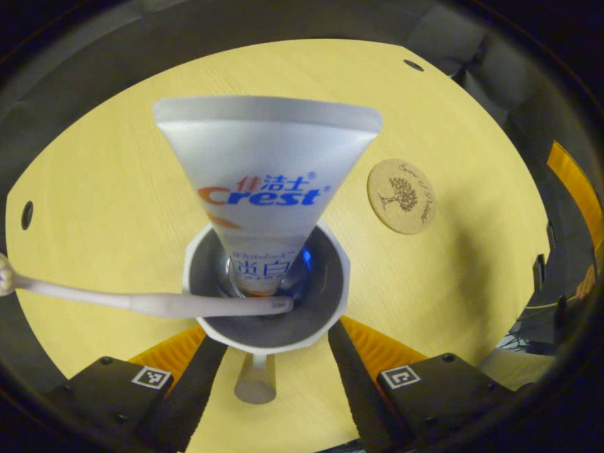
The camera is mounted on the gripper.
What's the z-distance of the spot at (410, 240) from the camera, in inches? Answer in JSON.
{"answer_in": 8.4}

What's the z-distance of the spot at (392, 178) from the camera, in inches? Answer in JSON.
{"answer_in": 8.8}

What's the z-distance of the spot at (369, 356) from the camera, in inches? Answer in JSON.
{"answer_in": 3.3}

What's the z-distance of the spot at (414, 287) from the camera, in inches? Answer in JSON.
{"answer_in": 8.0}

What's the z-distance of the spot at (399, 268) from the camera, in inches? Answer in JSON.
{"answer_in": 8.0}

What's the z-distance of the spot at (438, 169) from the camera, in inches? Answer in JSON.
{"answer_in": 9.6}

